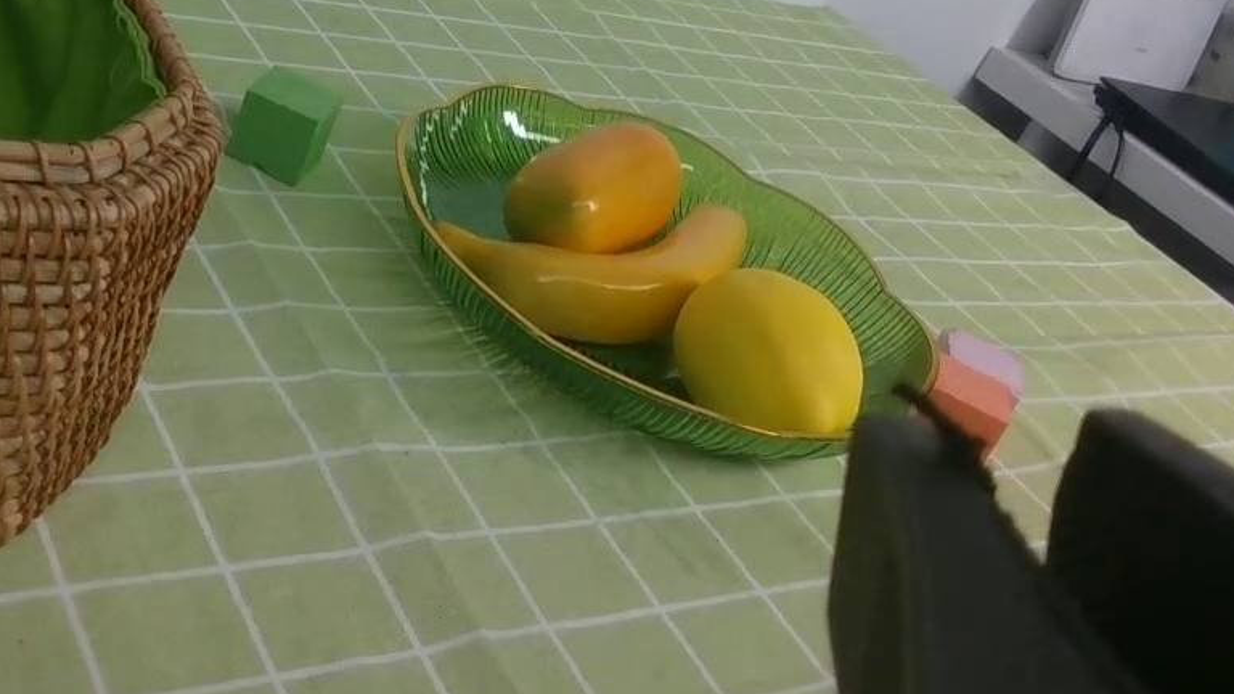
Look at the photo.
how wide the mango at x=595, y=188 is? 7.4 centimeters
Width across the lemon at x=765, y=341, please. 6.9 centimeters
